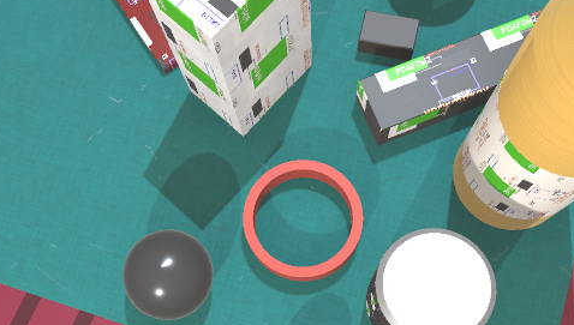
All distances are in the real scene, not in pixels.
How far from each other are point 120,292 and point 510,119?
0.325 m

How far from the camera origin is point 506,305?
1.841 ft

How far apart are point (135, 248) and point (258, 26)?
184 mm

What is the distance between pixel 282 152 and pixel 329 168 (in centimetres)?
4.9

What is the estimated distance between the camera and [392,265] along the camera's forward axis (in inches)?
18.25

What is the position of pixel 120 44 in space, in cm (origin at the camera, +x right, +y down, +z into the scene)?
(-14.3, -10.1, 63.6)

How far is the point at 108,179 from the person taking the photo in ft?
1.978

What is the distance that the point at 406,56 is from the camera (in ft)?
2.008

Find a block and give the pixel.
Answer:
(388,35)

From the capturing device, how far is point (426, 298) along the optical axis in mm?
457

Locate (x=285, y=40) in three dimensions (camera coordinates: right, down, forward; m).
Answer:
(-0.001, -0.087, 0.532)

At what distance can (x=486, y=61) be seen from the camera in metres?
0.575

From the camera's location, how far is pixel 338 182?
22.39 inches

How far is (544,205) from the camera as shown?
49.5 cm

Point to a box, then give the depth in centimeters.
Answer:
(235, 7), 43.5 centimeters
